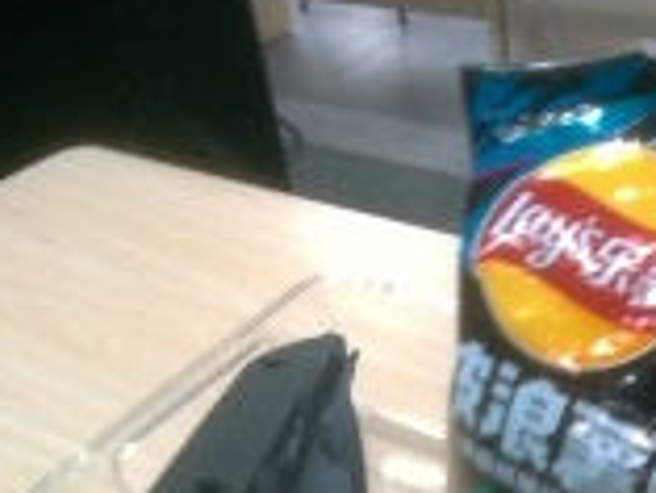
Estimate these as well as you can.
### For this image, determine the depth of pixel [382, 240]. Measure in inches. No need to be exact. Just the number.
22

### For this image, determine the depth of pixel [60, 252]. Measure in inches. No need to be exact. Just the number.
25

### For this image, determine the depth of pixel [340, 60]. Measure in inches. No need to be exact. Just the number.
105

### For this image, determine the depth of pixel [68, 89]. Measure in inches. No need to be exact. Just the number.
65

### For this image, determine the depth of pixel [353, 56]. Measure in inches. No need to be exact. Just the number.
106

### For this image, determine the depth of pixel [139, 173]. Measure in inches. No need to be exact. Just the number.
28

